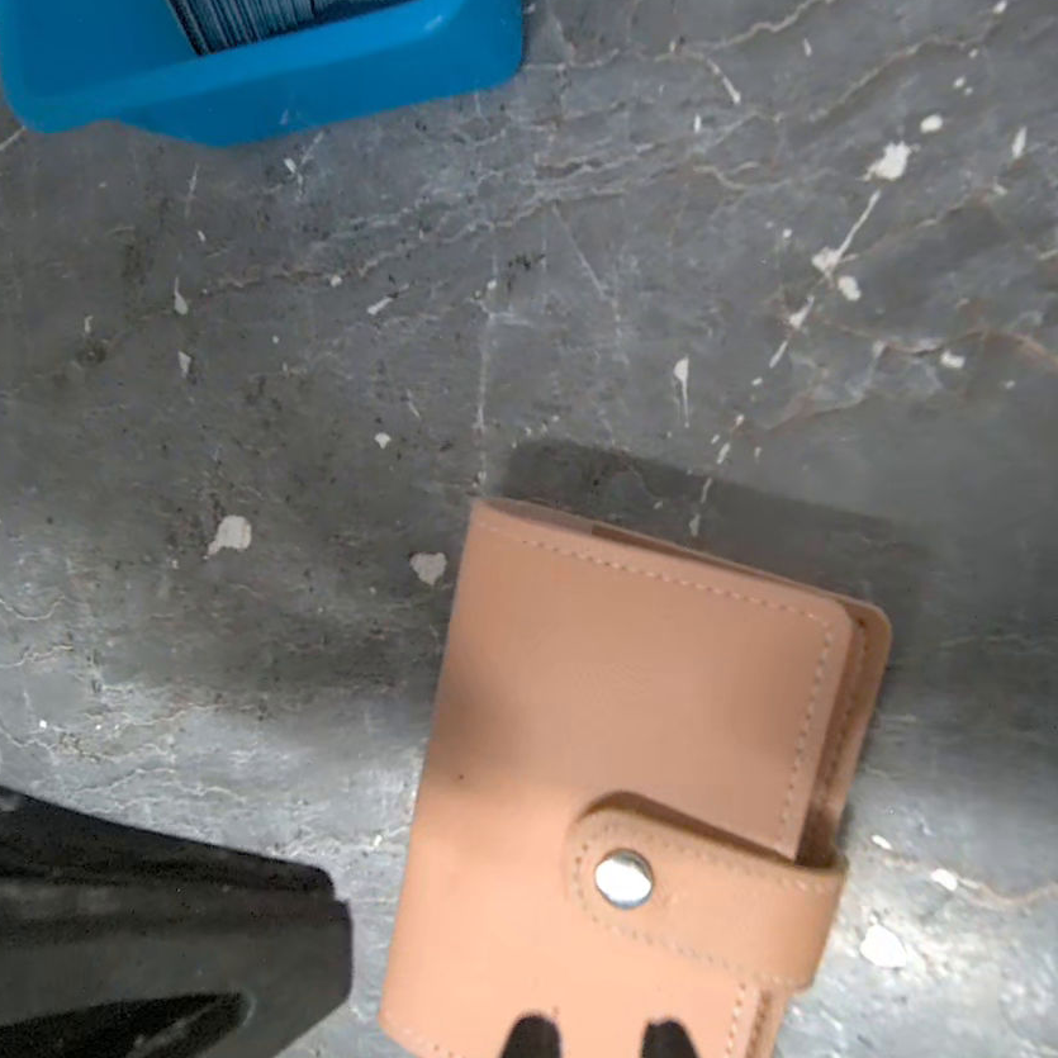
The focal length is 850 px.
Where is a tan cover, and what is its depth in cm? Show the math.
Location: (656, 684)
Endpoints: (417, 798), (841, 881)
Size in the image = √((841 - 417)² + (881 - 798)²) = 432 px
Physical size ≈ 8.1 cm
Depth = focal length · physical size / size in the image = 850 · 8.1 / 432 = 15.9 cm
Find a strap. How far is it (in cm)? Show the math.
Location: (741, 911)
Endpoints: (568, 861), (829, 930)
Size in the image = √((829 - 568)² + (930 - 861)²) = 270 px
Physical size ≈ 4.6 cm
Depth = focal length · physical size / size in the image = 850 · 4.6 / 270 = 14.5 cm
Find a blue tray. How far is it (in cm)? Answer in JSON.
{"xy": [99, 56], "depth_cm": 16.2}
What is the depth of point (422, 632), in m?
0.182
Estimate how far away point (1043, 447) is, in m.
0.142
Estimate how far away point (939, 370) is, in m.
0.146
